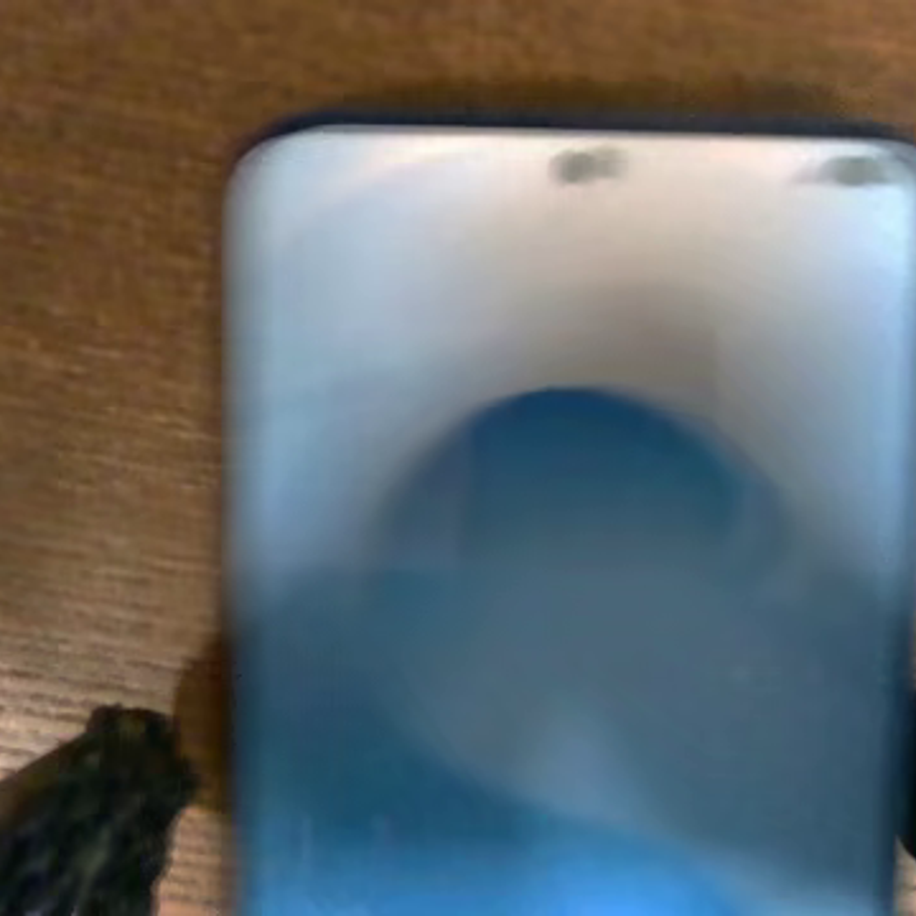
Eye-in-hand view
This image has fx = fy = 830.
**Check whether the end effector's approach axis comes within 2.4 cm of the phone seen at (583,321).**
no

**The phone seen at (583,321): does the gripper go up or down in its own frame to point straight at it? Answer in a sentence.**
To aim directly at the phone seen at (583,321), the end effector must shift, in its own frame, up.

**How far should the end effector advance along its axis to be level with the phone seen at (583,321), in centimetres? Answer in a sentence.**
Counting only the direction the gripper points, the phone seen at (583,321) is ahead of the jaw tips by 2.3 cm.

